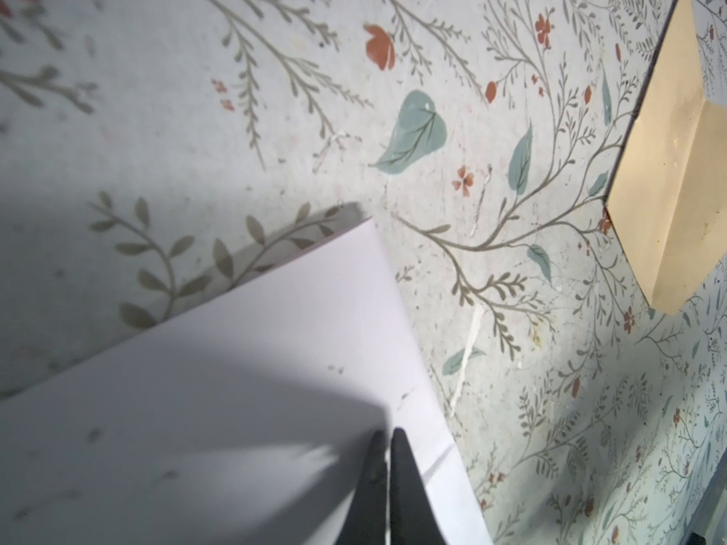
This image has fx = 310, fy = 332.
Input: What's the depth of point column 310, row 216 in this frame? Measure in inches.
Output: 3.3 inches.
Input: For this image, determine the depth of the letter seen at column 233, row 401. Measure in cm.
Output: 7.5 centimetres.
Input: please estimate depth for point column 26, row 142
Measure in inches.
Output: 2.3 inches.
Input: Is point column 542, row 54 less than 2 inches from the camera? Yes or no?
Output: No.
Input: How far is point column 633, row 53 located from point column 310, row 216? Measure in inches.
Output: 9.7 inches.
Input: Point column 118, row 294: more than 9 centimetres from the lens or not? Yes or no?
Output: No.
